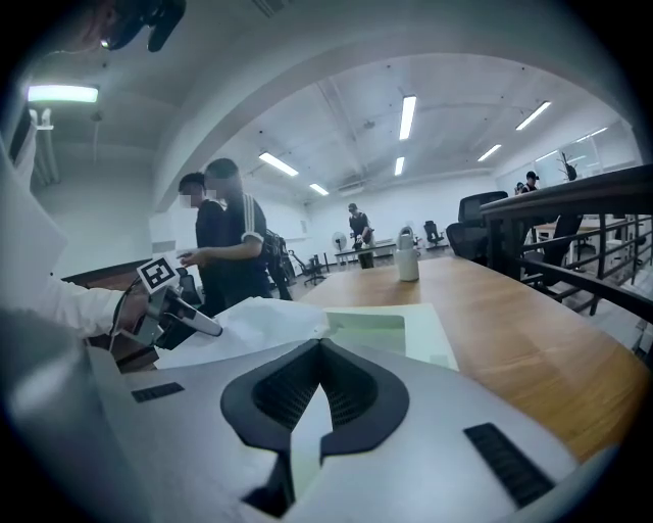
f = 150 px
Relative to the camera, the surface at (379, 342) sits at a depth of 26 cm.
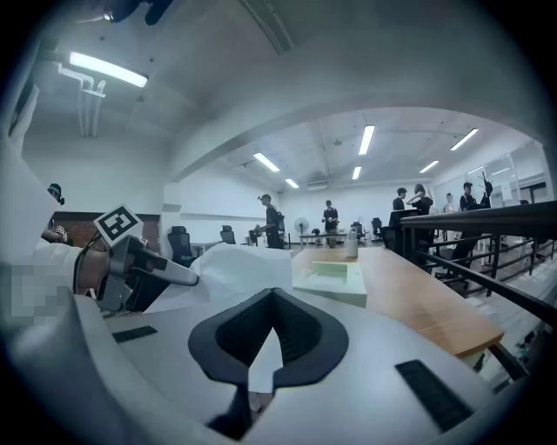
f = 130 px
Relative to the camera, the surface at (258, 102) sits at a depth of 126 cm.
